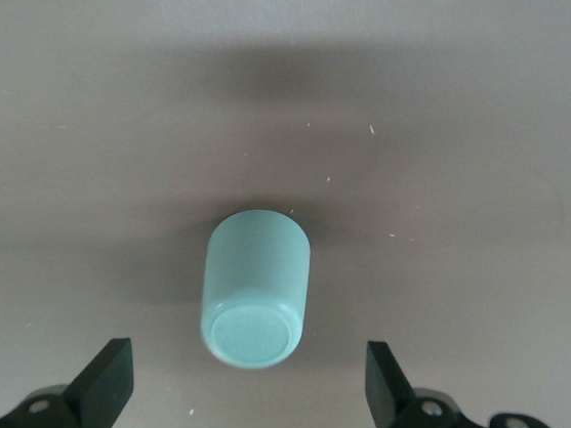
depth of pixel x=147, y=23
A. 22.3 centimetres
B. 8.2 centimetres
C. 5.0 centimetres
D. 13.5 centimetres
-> A
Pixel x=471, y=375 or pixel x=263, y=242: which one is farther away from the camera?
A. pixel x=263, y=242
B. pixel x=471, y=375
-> B
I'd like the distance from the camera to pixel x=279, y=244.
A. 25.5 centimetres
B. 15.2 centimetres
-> A
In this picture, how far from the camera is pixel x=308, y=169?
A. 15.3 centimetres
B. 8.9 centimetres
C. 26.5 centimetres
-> C
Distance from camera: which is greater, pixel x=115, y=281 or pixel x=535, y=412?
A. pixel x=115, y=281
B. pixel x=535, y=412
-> B
